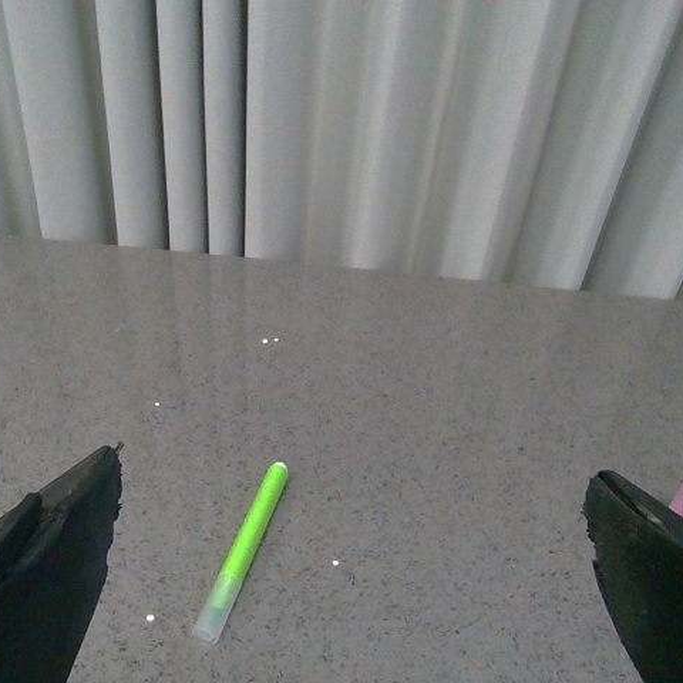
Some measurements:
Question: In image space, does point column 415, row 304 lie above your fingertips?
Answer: yes

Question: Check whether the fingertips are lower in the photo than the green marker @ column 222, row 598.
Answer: no

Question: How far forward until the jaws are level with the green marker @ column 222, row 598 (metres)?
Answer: 0.132

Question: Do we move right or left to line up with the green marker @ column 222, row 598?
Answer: left

